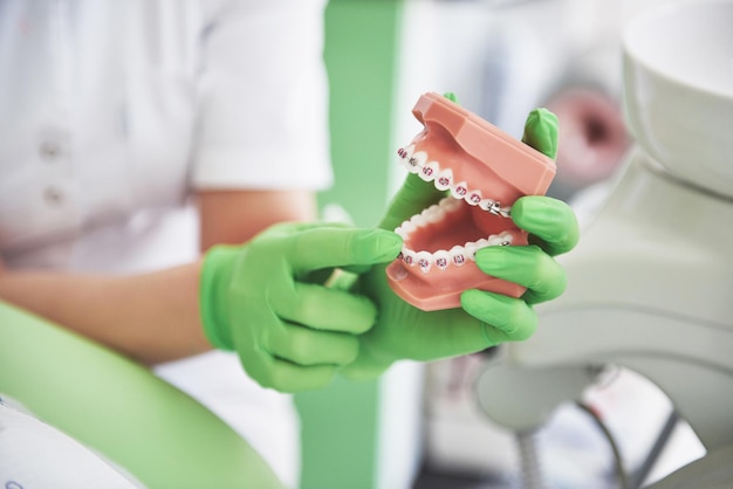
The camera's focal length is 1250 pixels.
Input: What's the distance to pixel 642,293 from the camera position, in centimetres? A rough figure will do. Spell it out.
Output: seventy centimetres
Input: Guess how far the upper teeth row located at 446,180 is from the lens. Report lengths in centimetres. A rough figure will do. Spell it out.
Output: sixty-four centimetres
Input: Please report the distance between the lens and the lower teeth row located at 451,254. Report lengths in centimetres. A rough figure will do. Spell it out.
Output: sixty-six centimetres
Input: Does the gap between the lens and pixel 713,288 exceed 51 centimetres? Return a boolean.
Output: true
Input: Depth comparison between pixel 50,48 and pixel 683,198: which is farther?
Output: pixel 50,48
Input: For the log: distance between pixel 50,48 and the upper teeth row located at 446,180, in centimetres? A rough figure will do. Spell it out.
Output: forty-two centimetres
Input: How far does pixel 713,288 sit from the lower teeth row located at 451,254, in centimetres? A rough figure will do. Spell it out.
Output: fifteen centimetres
Input: What's the distance between pixel 642,293 and pixel 683,198, in centimetres? A rough figure will do. Spell it out.
Output: six centimetres
